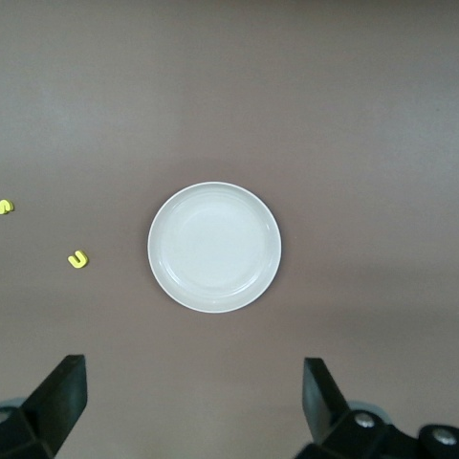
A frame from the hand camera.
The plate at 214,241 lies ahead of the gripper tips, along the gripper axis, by 408 millimeters.
